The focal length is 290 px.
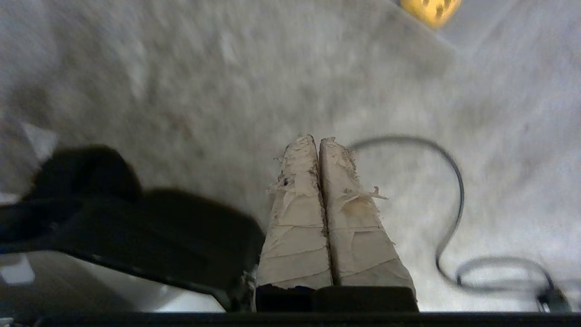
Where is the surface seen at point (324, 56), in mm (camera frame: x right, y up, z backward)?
(46, 146, -391)

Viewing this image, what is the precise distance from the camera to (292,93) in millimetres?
417

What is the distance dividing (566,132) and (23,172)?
88.5 cm

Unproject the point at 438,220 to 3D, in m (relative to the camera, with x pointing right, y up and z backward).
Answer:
(0.272, -0.101, -0.532)

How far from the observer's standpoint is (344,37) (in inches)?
14.93

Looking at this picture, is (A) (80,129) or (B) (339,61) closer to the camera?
(B) (339,61)

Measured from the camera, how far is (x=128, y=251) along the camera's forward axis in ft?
0.90

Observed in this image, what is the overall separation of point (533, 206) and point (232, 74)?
0.57m

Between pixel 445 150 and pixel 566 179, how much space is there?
0.23 metres

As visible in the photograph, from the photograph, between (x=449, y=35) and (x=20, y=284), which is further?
(x=449, y=35)

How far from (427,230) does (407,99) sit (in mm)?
267

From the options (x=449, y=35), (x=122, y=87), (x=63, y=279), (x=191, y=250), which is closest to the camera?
(x=63, y=279)

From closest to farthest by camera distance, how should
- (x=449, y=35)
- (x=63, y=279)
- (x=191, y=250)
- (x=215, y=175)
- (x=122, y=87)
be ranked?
(x=63, y=279)
(x=191, y=250)
(x=449, y=35)
(x=122, y=87)
(x=215, y=175)

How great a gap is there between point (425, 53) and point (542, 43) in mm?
154

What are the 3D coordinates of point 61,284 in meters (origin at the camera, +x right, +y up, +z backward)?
(-0.204, -0.107, -0.260)

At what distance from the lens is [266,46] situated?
1.267 ft

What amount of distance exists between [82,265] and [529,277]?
803 mm

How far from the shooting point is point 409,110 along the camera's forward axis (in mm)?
427

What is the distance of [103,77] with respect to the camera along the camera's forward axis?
0.41 metres

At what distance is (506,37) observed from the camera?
1.236 feet

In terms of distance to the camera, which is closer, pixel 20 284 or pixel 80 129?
pixel 20 284

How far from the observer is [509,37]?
377 mm

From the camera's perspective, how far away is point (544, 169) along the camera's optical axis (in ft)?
1.57
